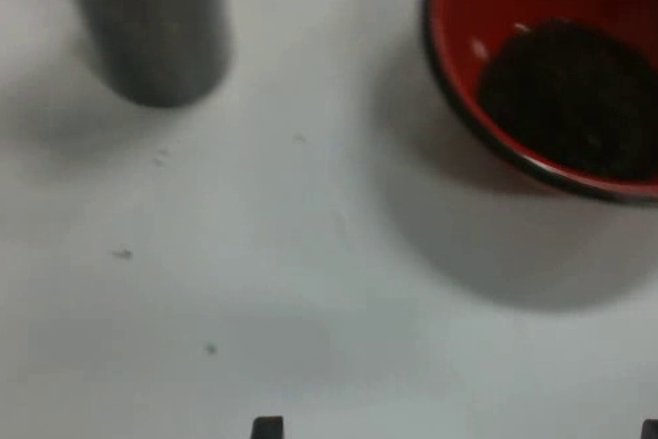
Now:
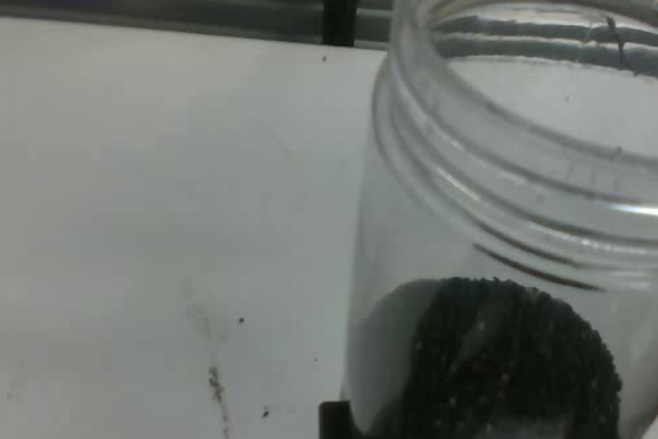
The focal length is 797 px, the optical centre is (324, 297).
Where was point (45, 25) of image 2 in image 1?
out of view
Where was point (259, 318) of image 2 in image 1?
out of view
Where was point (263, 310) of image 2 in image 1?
out of view
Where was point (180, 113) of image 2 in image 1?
out of view
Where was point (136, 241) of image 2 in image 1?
out of view
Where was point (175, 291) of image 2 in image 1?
out of view
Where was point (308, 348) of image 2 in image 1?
out of view
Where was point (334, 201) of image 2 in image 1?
out of view
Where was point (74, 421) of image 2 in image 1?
out of view
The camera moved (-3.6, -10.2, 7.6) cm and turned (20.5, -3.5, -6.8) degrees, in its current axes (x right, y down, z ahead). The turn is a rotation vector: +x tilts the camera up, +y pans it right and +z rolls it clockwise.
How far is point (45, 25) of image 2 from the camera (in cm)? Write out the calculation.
Same point in image 1: out of view, so can't triangulate
Depth ≈ 54.2 cm
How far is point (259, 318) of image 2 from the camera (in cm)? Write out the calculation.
Same point in image 1: out of view, so can't triangulate
Depth ≈ 40.7 cm
